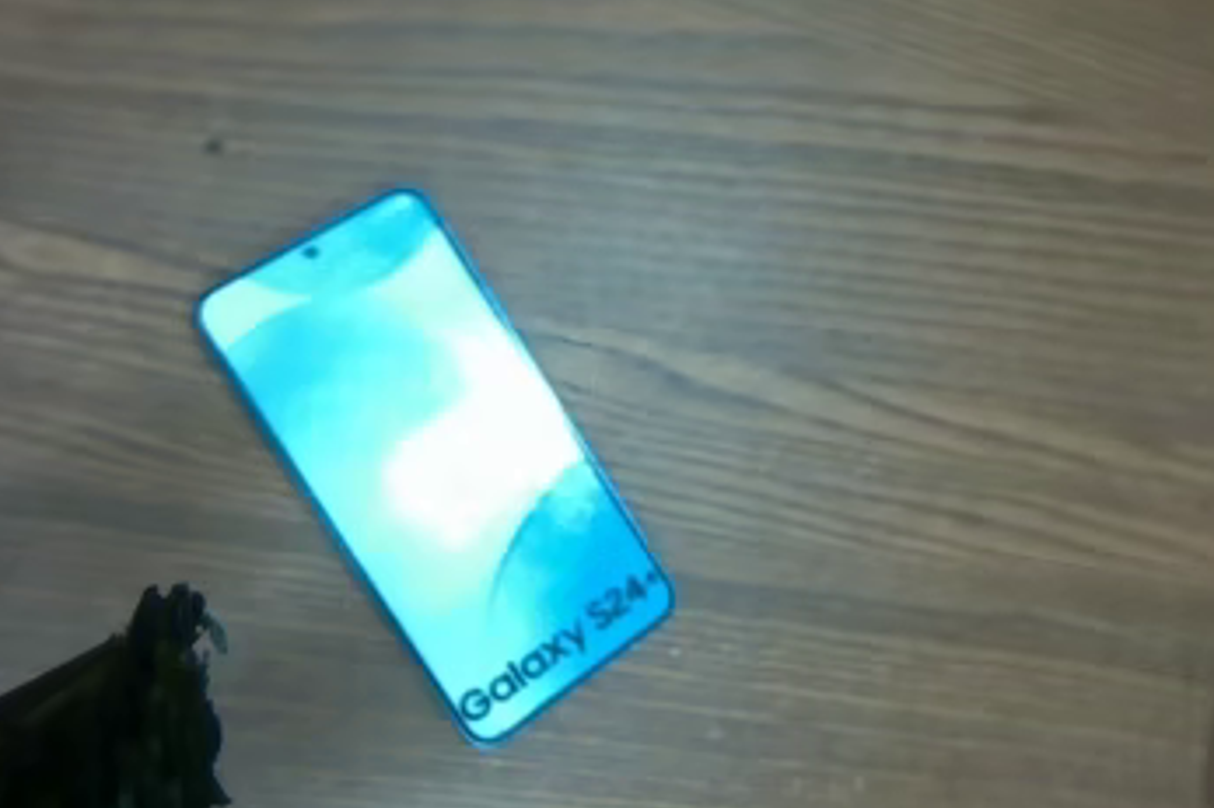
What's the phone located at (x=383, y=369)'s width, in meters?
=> roughly 0.075 m
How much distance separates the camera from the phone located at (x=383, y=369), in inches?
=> The phone located at (x=383, y=369) sits about 13.4 in away.
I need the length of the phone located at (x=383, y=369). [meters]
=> Maybe 0.156 m.
